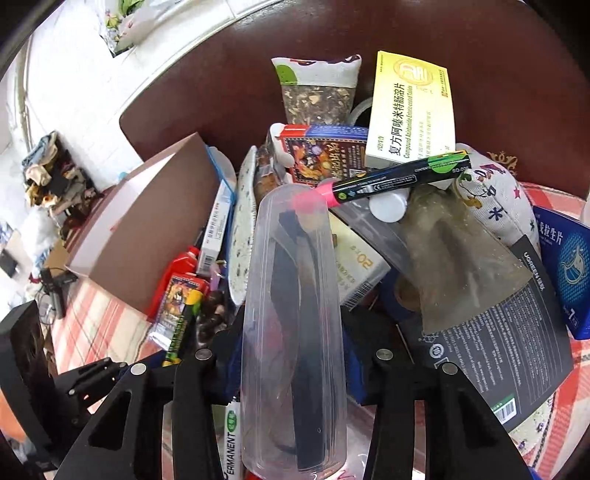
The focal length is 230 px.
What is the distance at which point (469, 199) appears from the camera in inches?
4.36

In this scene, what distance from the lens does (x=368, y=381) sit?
6.7cm

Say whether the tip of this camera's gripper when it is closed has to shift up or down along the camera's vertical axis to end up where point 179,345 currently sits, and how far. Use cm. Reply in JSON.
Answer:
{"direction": "down", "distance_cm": 5.6}

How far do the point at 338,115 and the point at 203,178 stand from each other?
0.714 feet

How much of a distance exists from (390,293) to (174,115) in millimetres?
411

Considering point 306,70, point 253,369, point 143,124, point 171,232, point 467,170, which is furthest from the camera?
point 143,124

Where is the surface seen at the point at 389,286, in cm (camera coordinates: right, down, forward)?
(7.5, 2.7, 16.3)

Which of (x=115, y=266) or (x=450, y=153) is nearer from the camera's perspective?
(x=450, y=153)

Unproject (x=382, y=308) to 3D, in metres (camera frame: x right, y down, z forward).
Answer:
(0.069, 0.043, 0.163)

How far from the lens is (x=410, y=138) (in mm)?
130

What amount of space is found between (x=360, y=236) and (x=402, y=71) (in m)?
0.15

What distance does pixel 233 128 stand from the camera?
0.30 m

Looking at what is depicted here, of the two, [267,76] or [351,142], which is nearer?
[351,142]

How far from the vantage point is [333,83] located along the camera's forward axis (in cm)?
16.2

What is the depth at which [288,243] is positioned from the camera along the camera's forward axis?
133 mm

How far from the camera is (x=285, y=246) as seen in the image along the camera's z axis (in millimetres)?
131

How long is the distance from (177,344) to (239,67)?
0.33 metres

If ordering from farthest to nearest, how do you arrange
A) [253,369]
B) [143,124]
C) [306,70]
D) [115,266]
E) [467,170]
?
[143,124] > [115,266] > [306,70] > [467,170] > [253,369]

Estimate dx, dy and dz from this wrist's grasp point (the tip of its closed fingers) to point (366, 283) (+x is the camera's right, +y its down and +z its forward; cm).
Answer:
(5.1, -1.4, 2.6)

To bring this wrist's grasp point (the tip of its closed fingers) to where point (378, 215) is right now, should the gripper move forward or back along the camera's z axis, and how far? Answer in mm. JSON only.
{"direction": "forward", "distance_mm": 40}

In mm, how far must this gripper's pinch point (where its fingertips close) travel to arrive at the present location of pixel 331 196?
89

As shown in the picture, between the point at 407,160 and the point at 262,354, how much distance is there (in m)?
0.15

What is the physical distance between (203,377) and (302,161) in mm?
195

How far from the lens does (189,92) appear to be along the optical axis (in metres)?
0.26

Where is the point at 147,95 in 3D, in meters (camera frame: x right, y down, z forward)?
(-0.262, -0.281, 0.275)

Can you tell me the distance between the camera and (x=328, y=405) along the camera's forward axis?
75 millimetres

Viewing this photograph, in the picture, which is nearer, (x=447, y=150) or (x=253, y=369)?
(x=253, y=369)
